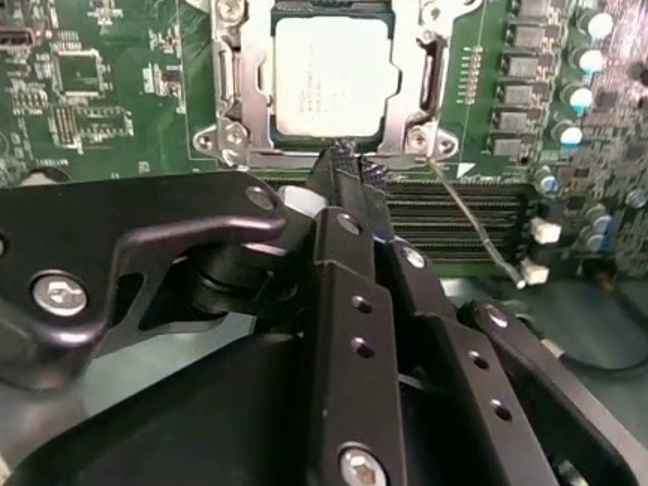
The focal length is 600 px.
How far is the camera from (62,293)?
6.9 cm

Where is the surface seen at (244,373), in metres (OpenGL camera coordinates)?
(-0.010, -0.017, -0.078)

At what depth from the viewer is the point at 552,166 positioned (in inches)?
9.41

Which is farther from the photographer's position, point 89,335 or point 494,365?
point 494,365

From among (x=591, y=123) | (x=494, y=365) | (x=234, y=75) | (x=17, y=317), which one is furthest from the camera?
(x=591, y=123)

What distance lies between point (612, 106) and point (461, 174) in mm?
60

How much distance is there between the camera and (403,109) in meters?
0.217

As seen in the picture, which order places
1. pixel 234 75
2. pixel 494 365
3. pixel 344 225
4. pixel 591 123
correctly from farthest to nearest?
pixel 591 123 → pixel 234 75 → pixel 344 225 → pixel 494 365

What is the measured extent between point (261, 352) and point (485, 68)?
0.169m

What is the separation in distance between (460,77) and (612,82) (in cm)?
5.7

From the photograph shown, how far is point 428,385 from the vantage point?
0.093 meters

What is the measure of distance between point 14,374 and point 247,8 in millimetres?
162

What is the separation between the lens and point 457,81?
0.219 meters

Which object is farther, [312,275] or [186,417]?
[312,275]

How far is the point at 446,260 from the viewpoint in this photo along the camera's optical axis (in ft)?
0.855

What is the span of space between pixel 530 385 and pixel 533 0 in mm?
146

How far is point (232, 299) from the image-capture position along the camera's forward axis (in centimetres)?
10.9

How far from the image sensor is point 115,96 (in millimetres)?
218

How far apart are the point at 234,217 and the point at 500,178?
165 millimetres

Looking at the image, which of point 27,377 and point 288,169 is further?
point 288,169

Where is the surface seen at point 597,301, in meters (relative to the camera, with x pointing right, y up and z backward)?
(0.116, -0.025, -0.257)

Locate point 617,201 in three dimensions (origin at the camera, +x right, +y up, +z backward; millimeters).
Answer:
(121, 17, -249)

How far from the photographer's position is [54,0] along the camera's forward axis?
0.199 metres
